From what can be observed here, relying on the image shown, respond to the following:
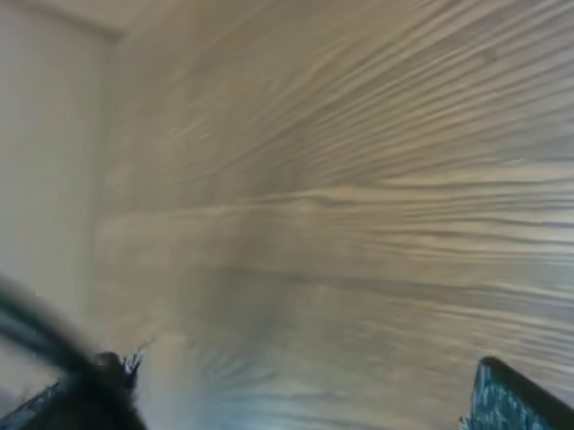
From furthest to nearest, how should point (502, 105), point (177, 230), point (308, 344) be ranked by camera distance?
point (177, 230) → point (308, 344) → point (502, 105)

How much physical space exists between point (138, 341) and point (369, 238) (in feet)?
1.613

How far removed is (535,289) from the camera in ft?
0.806

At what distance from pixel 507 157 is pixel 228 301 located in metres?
0.336

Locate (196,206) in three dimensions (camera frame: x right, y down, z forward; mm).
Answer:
(-113, -11, 594)

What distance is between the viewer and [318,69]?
1.368ft

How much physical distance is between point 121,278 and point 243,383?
42.0 centimetres

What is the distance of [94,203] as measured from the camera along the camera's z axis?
963 millimetres

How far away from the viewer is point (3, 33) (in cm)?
86.7

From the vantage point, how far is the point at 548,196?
0.244m

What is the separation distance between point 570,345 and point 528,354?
2.3 cm

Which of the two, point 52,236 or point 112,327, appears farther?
point 52,236

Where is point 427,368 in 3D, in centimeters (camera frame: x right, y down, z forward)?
(9.1, 9.9, 29.7)

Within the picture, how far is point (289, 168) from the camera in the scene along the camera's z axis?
0.438 metres

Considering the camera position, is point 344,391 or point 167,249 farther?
point 167,249

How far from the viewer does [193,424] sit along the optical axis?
1.804ft

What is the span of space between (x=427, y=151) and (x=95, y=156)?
2.691ft

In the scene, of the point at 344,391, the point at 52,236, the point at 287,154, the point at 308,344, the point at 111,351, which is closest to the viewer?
the point at 344,391

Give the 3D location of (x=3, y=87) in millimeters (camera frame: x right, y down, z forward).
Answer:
(-518, -235, 869)

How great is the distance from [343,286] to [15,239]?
29.16 inches

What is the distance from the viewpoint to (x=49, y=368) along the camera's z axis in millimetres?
896

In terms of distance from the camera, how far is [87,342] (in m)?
0.932

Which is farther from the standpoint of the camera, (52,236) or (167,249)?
(52,236)
